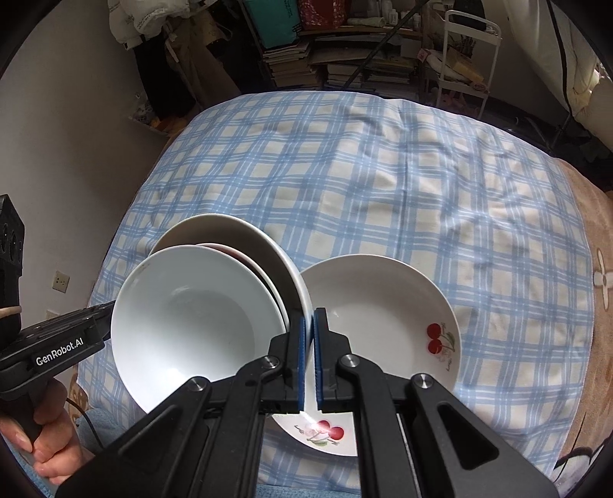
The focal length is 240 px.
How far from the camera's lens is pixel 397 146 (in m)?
0.292

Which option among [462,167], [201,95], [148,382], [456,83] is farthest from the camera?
[201,95]

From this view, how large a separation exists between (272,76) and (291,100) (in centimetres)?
68.2

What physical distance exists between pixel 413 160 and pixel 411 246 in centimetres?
12.7

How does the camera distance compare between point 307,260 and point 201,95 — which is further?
point 201,95

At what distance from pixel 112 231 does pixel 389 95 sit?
147.0 cm

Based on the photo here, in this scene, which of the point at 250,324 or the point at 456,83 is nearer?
the point at 250,324

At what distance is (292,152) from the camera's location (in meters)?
0.323

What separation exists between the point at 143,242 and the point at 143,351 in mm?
271

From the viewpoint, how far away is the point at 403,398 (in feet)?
0.208

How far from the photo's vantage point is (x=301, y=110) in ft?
1.181

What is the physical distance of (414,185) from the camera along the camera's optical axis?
0.256 meters

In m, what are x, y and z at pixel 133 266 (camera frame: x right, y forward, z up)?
(-0.287, 0.319, -0.019)

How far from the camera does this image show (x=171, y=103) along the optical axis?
2.510 feet

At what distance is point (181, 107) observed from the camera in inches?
31.53

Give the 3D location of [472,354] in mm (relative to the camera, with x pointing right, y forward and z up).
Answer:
(169, 180, -101)

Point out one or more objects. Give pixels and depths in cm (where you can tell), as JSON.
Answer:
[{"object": "white rack", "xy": [471, 58]}, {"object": "white bowl", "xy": [192, 318], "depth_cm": 13.2}]

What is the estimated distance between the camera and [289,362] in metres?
0.081
